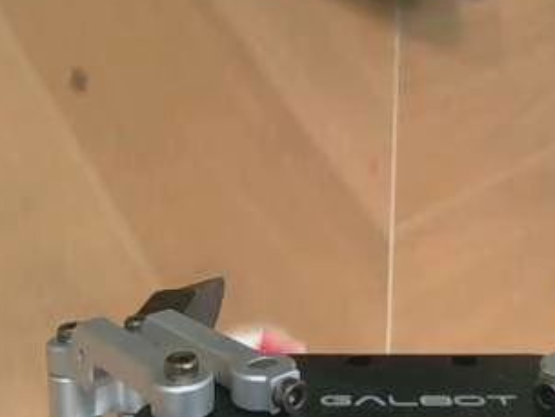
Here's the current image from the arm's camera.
Let me know the depth of the point at (501, 124).
Answer:
Its depth is about 535 millimeters.
Let me know the depth of the point at (312, 4).
Answer:
Its depth is about 511 millimeters.
Let me know the depth of the point at (499, 97).
Answer:
Its depth is about 555 millimeters.
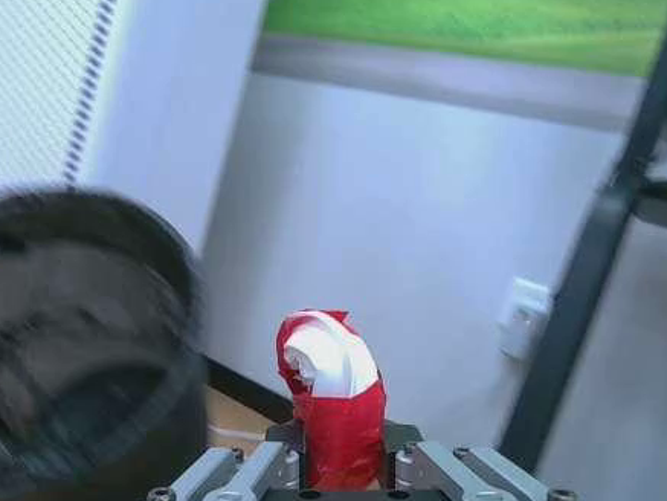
Let me know the depth of the point at (519, 373).
Answer:
Its depth is about 977 millimeters.
Let me know the depth of the point at (336, 132).
Answer:
Its depth is about 1189 millimeters.
Let me know the depth of the point at (235, 129).
Answer:
Its depth is about 1312 millimeters.
